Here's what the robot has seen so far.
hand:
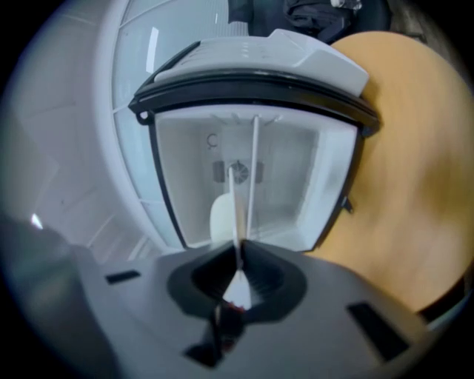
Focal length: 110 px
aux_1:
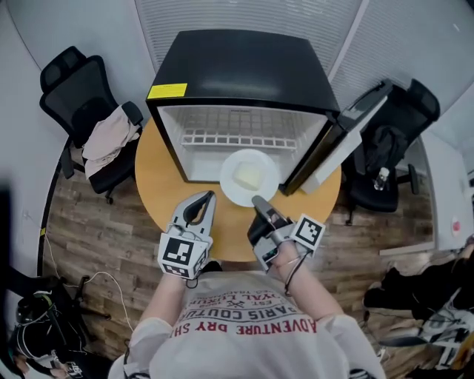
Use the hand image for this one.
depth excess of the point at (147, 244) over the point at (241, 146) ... 51 inches
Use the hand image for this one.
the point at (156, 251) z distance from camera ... 72 inches
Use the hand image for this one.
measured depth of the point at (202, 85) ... 5 inches
